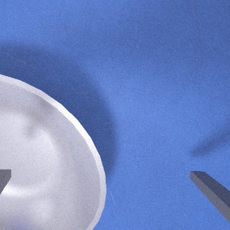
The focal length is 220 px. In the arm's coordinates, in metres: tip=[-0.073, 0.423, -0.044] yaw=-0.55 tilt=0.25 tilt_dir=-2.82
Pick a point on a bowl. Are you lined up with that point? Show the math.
Bowl: at (4, 135)
Where the gripper would land: (104, 150)
Error right in the image ≈ -0.067 m
Error up in the image ≈ 0.006 m
Image right, in the arm's axes = (cos(yaw), sin(yaw)) = (cos(-0.55), sin(-0.55)) = (0.853, -0.523)
Image up, in the arm's axes = (-sin(yaw), cos(yaw)) = (0.523, 0.853)
Move = error right · image right + error up · image up = -0.067 · (0.853, -0.523) + 0.006 · (0.523, 0.853) = (-0.054, 0.040) m
New position = tip + move = (-0.073, 0.423) + (-0.054, 0.040) = (-0.127, 0.463) m
Length of the move = √((-0.054)² + 0.040²) = 0.067 m
Lined up (within 0.02 m)? 0.067 ≥ 0.02, so no
